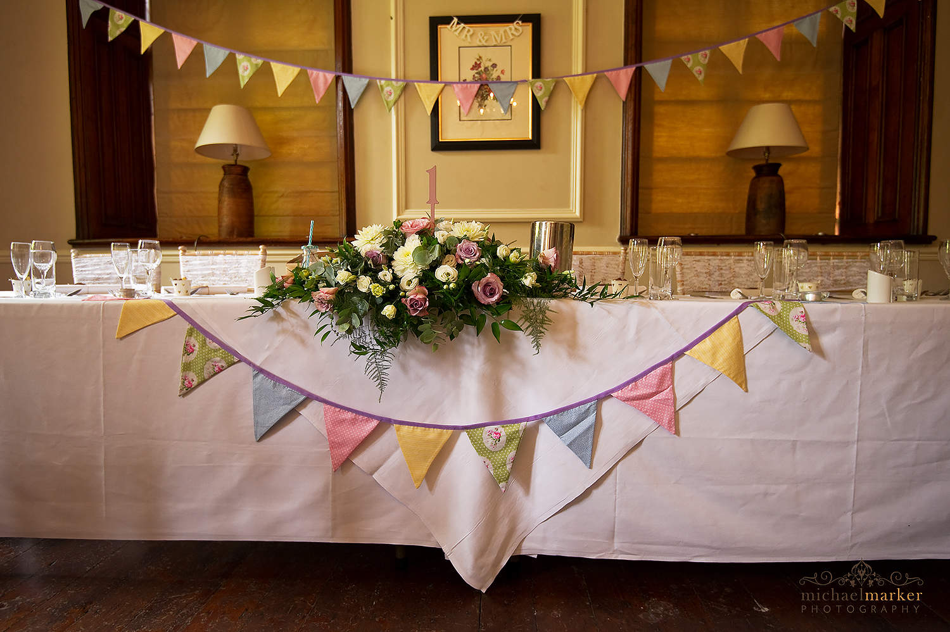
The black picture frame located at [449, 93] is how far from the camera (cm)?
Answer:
The black picture frame located at [449, 93] sits about 310.3 cm away.
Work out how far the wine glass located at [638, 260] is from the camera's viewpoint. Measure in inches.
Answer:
Somewhere near 74.9 in.
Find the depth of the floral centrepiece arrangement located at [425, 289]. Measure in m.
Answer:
Its depth is about 1.555 m.
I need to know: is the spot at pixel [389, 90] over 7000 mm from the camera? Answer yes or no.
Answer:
no
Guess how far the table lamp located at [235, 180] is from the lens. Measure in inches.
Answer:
Approximately 125.8 in.
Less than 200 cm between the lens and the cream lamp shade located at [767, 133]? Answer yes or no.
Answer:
no
